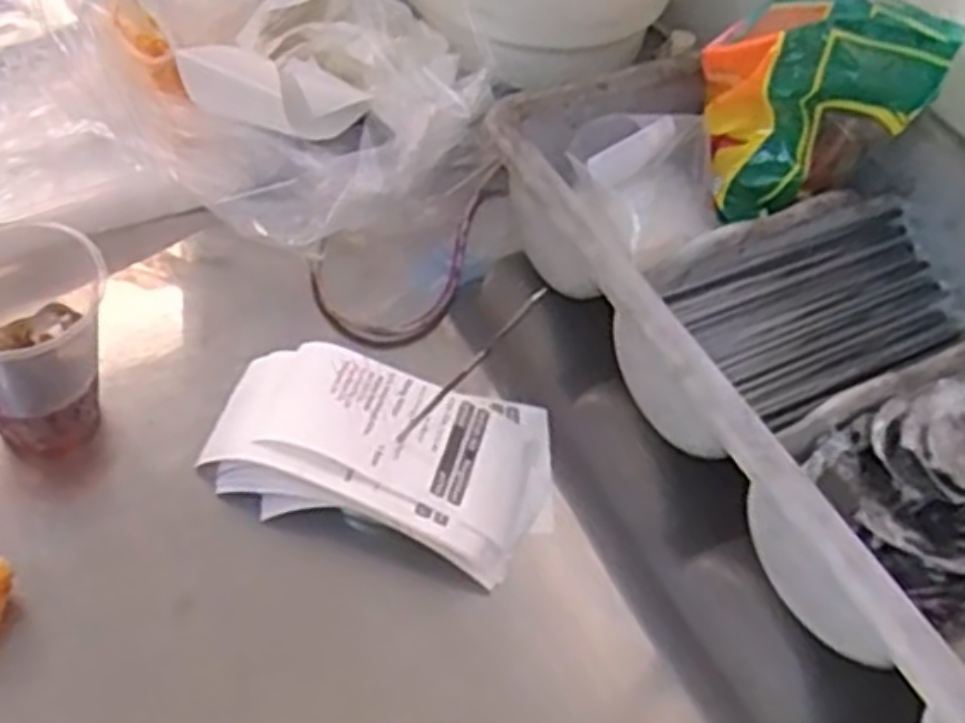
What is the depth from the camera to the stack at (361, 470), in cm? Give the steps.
Opposite edges: (225, 407), (549, 510)
Physical span across the view ≈ 18.1 cm
Span in the image = √((549 - 225)² + (510 - 407)²) = 340 px
Focal length ≈ 1010 px
Depth = focal length × physical span / span in the image = 1010 × 18.1 / 340 = 53.8 cm
